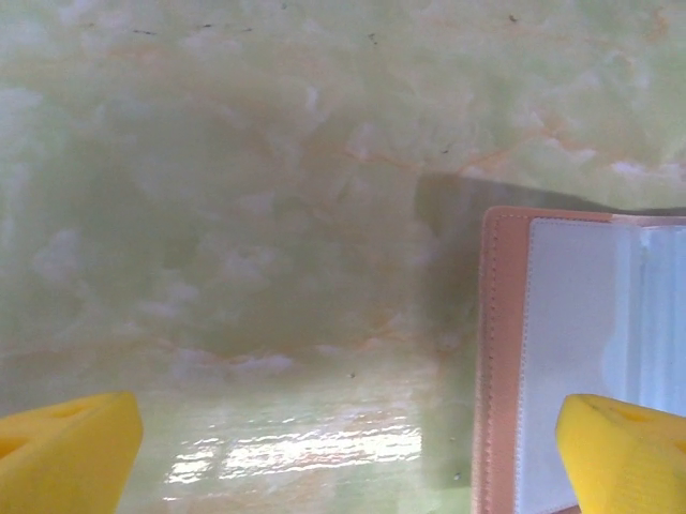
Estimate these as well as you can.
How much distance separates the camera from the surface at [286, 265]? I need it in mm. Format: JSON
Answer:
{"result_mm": 129}
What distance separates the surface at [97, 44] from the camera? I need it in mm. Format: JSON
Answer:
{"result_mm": 114}
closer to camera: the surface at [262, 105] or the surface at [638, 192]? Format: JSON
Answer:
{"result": "surface at [262, 105]"}
